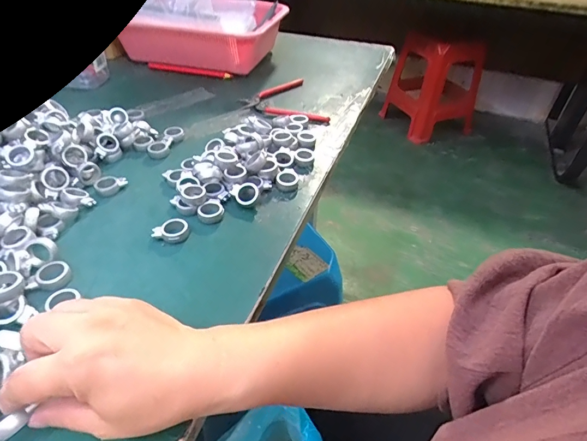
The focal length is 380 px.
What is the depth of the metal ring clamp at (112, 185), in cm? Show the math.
Opposite edges: (93, 185), (127, 185)
Physical size across the line of sight ≈ 3.8 cm
Size in the image = 127 − 93 = 34 px
Depth = focal length × physical size ÷ size in the image = 380 × 3.8 ÷ 34 = 42.5 cm
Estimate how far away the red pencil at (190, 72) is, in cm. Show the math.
Opposite edges: (147, 65), (233, 76)
Physical size across the line of sight ≈ 15.7 cm
Size in the image = √((233 − 147)² + (76 − 65)²) = 87 px
Depth = focal length × physical size ÷ size in the image = 380 × 15.7 ÷ 87 = 68.6 cm
